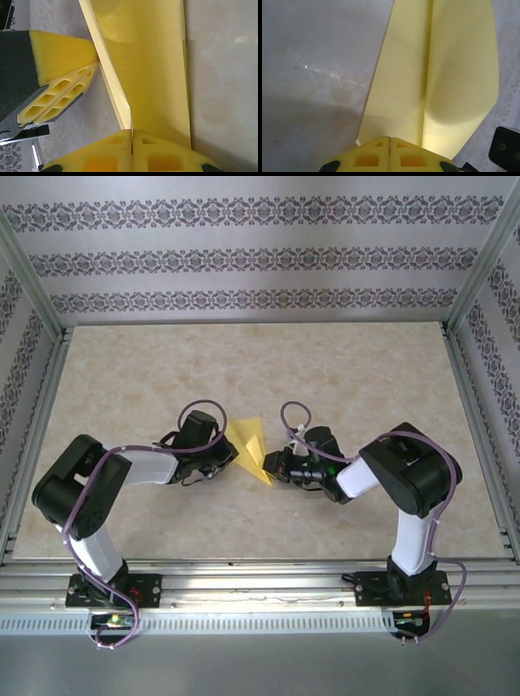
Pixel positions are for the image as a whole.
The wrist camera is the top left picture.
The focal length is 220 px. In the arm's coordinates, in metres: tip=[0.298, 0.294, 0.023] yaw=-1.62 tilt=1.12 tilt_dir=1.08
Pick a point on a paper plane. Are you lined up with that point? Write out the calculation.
Paper plane: at (141, 6)
Going straight down, the gripper lands at: (156, 135)
Error right in the image ≈ -0.005 m
Error up in the image ≈ 0.058 m
Image right, in the arm's axes = (cos(yaw), sin(yaw)) = (cos(-1.62), sin(-1.62)) = (-0.049, -0.999)
Image up, in the arm's axes = (-sin(yaw), cos(yaw)) = (0.999, -0.049)
Move = error right × image right + error up × image up = -0.005 × (-0.049, -0.999) + 0.058 × (0.999, -0.049) = (0.058, 0.002) m
New position = tip + move = (0.298, 0.294) + (0.058, 0.002) = (0.356, 0.296) m
Length of the move = √(0.058² + 0.002²) = 0.058 m
Lined up (within 0.02 m)? 0.058 ≥ 0.02, so no
